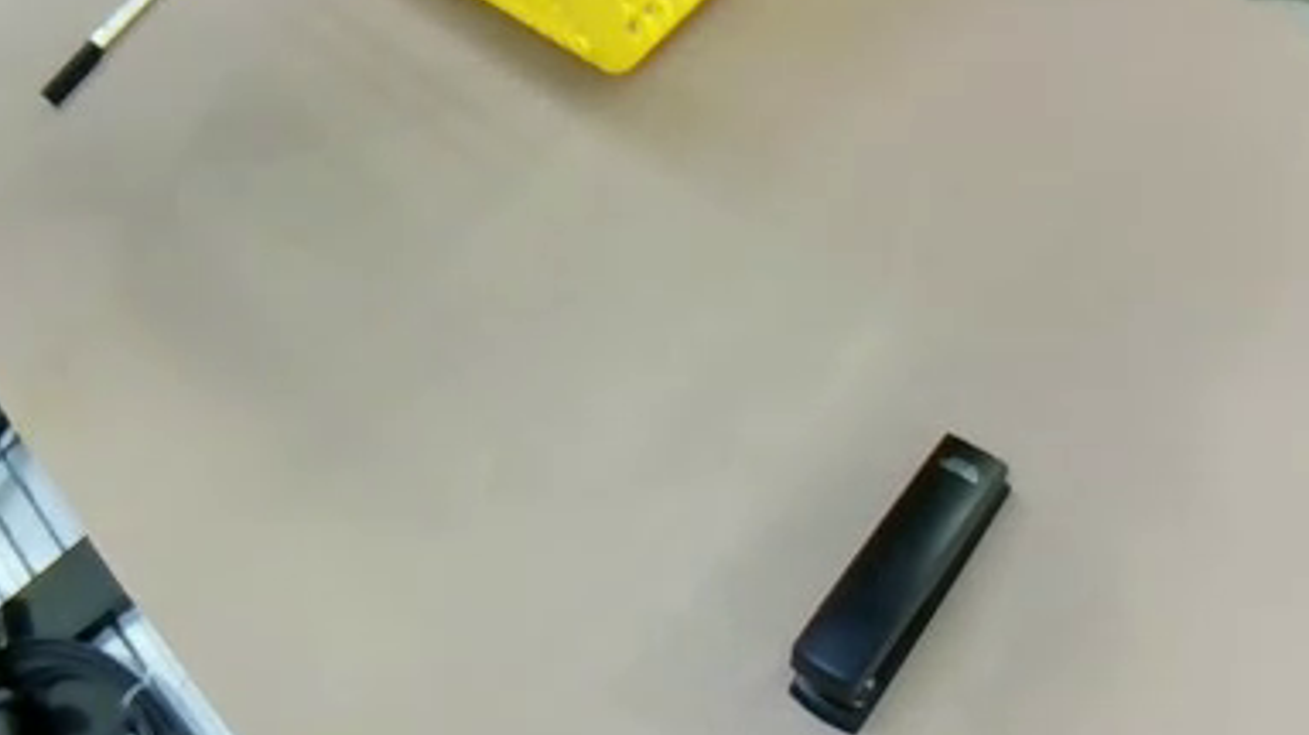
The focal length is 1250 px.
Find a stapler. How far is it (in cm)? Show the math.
Position in the image: (897, 576)
Edges: (810, 713), (979, 448)
Size in pixels = √((979 − 810)² + (713 − 448)²) = 314 px
True size ≈ 11.9 cm
Distance = focal length × true size / size in pixels = 1250 × 11.9 / 314 = 47.4 cm
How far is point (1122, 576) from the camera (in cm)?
45.0
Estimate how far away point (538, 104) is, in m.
0.656
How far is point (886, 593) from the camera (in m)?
0.438
